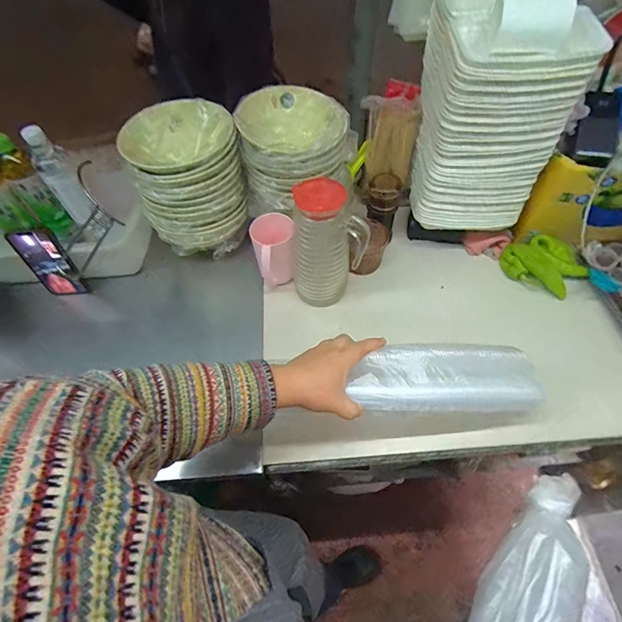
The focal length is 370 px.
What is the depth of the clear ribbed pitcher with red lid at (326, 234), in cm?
62.2
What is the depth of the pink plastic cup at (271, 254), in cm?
67.4
